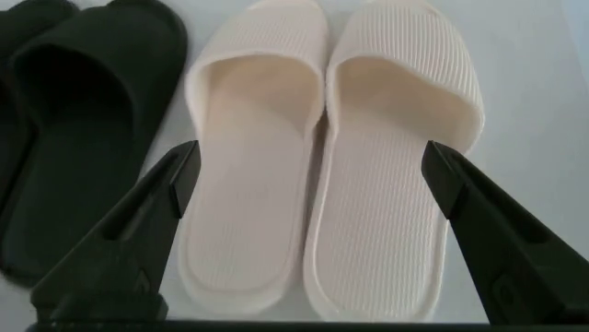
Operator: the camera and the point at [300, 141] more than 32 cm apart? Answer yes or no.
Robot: No
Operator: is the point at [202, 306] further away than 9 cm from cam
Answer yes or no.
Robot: Yes
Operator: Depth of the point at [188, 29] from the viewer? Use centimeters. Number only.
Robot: 30.8
